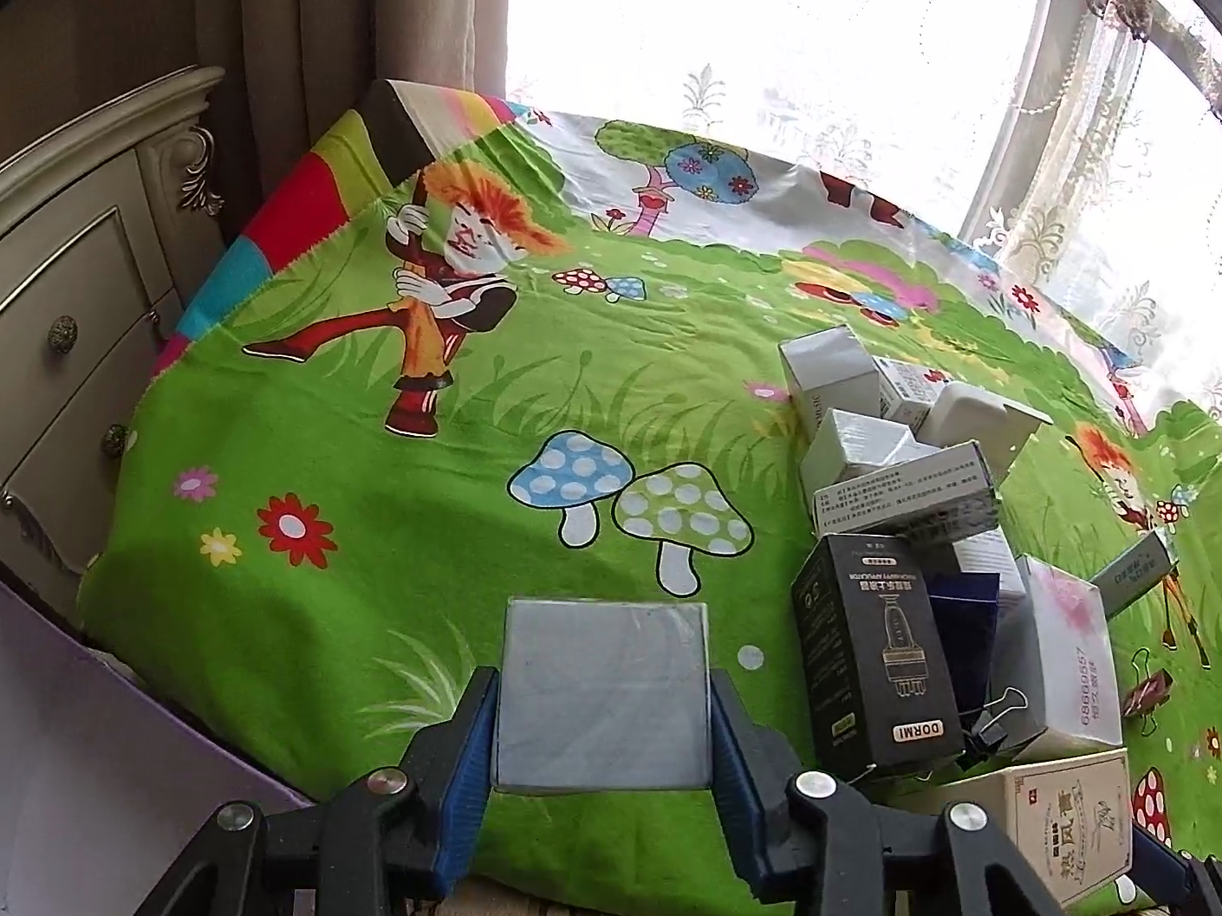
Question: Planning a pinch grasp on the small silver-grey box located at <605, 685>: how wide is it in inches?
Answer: 1.7 in

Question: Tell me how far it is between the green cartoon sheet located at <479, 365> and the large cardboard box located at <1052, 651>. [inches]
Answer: 12.1 in

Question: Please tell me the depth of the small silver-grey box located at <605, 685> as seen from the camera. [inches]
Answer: 4.1 in

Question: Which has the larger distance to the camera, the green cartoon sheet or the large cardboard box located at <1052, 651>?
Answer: the green cartoon sheet

